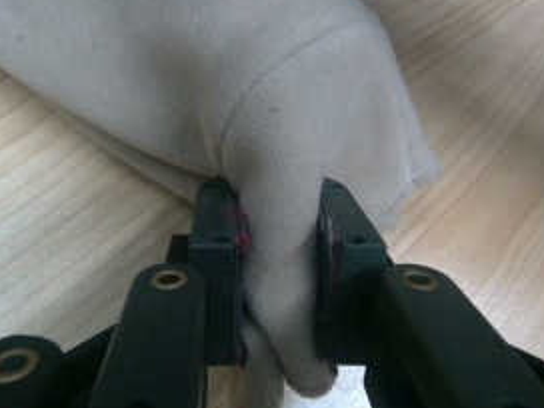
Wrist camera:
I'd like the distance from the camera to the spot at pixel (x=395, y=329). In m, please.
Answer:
0.068
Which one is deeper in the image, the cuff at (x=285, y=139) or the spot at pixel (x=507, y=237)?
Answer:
spot at pixel (x=507, y=237)
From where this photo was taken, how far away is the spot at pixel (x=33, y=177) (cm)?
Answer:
11.4
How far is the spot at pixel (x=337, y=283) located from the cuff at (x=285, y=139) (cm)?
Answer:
2.9
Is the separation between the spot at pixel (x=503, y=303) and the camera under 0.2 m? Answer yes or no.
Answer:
Yes
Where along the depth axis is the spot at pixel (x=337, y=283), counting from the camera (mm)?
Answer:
79
